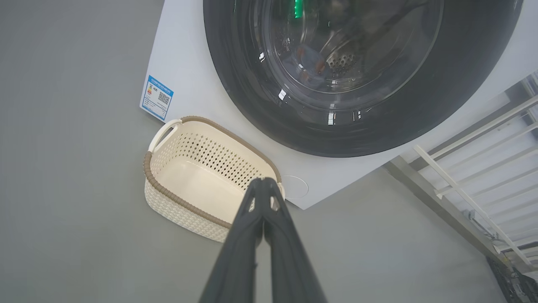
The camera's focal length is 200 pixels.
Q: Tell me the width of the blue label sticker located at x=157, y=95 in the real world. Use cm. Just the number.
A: 7
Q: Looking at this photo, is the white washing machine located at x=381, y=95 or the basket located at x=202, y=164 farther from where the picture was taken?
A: basket
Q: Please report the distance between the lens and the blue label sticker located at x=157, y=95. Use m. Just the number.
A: 0.50
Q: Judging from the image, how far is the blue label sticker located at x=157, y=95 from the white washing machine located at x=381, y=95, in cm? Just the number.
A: 50
